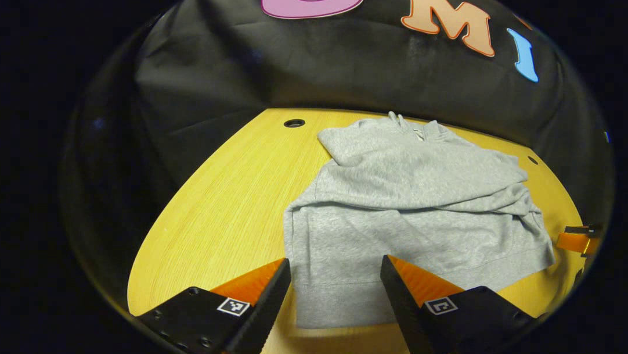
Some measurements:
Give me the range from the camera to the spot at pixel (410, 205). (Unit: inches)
The depth is 7 inches.
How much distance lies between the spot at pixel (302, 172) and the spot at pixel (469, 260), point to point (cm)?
Around 27 centimeters.
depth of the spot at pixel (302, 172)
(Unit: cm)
It's about 29 centimeters away.
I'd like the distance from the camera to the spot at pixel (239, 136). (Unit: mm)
Close to 424 millimeters.
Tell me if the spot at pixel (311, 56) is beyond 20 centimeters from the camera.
yes
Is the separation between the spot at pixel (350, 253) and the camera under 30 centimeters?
yes
